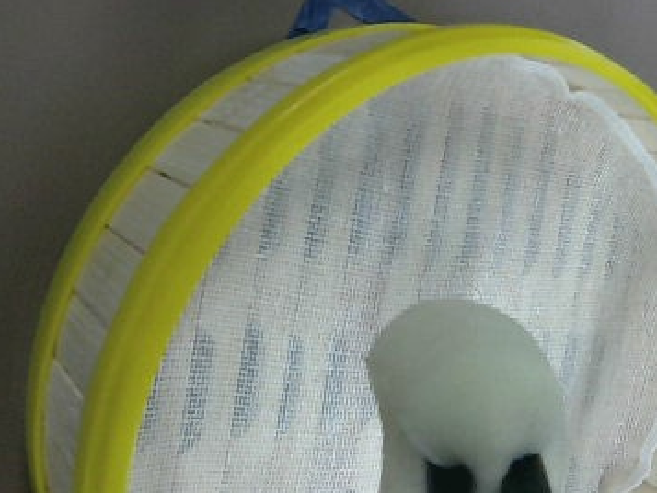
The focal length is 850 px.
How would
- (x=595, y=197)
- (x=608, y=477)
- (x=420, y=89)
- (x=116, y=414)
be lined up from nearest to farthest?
(x=116, y=414), (x=420, y=89), (x=595, y=197), (x=608, y=477)

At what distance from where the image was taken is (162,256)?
186mm

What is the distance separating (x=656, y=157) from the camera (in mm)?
277

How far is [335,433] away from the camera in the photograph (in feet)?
0.836

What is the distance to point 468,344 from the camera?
186 millimetres

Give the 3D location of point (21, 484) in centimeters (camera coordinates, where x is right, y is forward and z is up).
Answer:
(-8.2, 24.3, -6.3)

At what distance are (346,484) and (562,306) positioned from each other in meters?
0.096

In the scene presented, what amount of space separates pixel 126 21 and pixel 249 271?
0.075 metres

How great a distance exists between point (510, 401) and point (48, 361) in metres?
0.116

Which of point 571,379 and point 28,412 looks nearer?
point 28,412

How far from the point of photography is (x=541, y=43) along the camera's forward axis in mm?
231

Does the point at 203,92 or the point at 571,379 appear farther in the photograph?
the point at 571,379

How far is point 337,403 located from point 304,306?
0.033 m

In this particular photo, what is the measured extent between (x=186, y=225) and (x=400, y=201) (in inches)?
3.24

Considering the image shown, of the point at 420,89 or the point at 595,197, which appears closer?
the point at 420,89

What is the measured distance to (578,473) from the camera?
31.1 centimetres

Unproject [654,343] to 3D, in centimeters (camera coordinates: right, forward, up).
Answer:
(12.0, 30.8, -3.6)

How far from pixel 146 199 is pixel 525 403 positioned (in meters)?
0.101

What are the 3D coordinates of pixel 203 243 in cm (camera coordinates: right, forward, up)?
(-2.6, 18.5, 0.1)

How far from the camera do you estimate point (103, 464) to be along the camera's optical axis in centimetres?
18.6

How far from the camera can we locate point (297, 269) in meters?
0.237

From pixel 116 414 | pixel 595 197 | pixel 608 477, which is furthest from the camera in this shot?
pixel 608 477

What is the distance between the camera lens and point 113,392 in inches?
7.25
